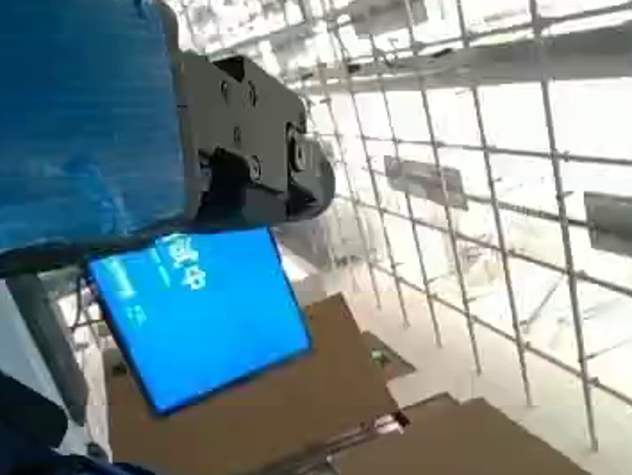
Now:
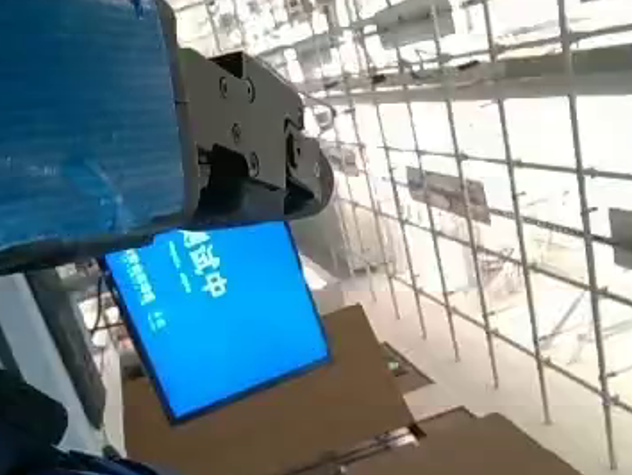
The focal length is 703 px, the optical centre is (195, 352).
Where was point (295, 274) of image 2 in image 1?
[274, 265]
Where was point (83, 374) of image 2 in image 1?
[64, 370]
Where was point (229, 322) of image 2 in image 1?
[209, 316]
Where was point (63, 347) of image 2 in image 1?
[43, 344]
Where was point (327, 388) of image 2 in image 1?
[311, 378]
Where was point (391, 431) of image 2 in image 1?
[376, 419]
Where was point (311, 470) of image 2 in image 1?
[297, 460]
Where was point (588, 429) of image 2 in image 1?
[569, 411]
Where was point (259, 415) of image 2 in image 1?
[244, 407]
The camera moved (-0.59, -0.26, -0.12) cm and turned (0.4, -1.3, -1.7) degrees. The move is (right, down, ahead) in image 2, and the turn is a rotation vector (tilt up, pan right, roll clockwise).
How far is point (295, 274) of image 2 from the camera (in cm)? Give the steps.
In image 1: (274, 265)
Lens distortion: small
Without the rotation = (274, 265) rotated by (-0.4, 1.3, 1.7) degrees = (293, 272)
Shift in x = 293 - 295 = -2 px, too small to triangulate
Depth by eye: about 131.2 cm
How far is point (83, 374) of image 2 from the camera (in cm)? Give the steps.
In image 1: (64, 370)
Lens distortion: small
Without the rotation = (64, 370) rotated by (-0.4, 1.3, 1.7) degrees = (80, 371)
Shift in x = 80 - 83 = -3 px, too small to triangulate
Depth by eye: about 121.5 cm
